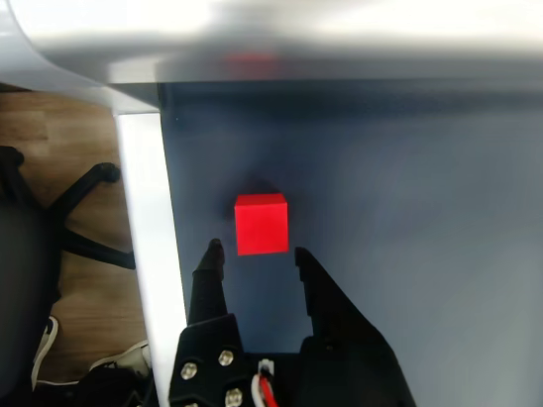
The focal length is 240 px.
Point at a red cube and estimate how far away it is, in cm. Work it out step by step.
Position in the image: (261, 224)
Opposite edges: (236, 225), (287, 223)
Span in the image = sqrt((287 - 236)^2 + (225 - 223)^2) = 51 px
Physical span ≈ 3.0 cm
Distance from the camera = focal length * physical span / span in the image = 240 * 3.0 / 51 = 14.1 cm
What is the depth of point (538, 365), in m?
0.20
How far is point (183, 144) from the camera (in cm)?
17.3
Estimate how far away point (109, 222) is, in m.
0.92
